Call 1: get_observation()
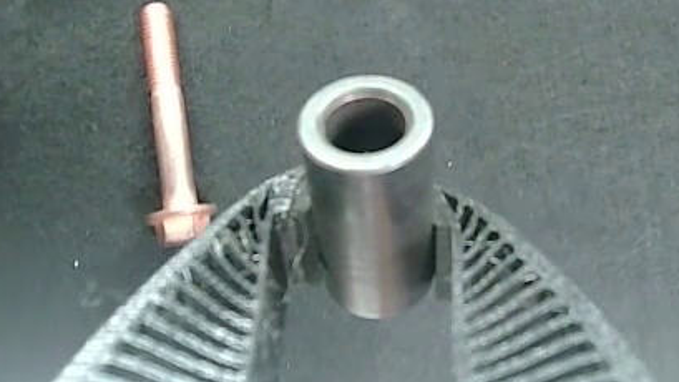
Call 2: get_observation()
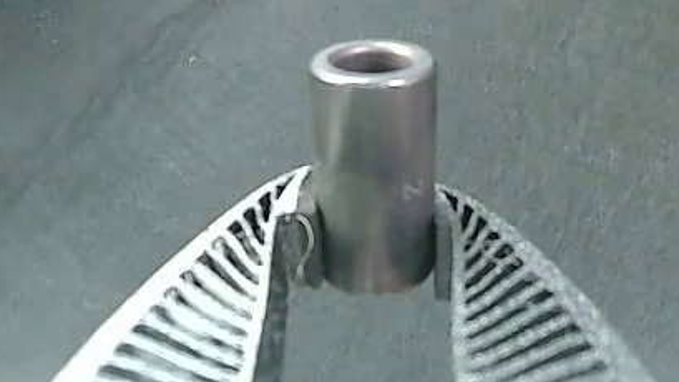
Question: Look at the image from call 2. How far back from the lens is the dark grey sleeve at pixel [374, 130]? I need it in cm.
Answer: about 11.4 centimetres

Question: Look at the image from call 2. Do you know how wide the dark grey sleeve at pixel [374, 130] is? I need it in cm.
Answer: about 1.9 centimetres

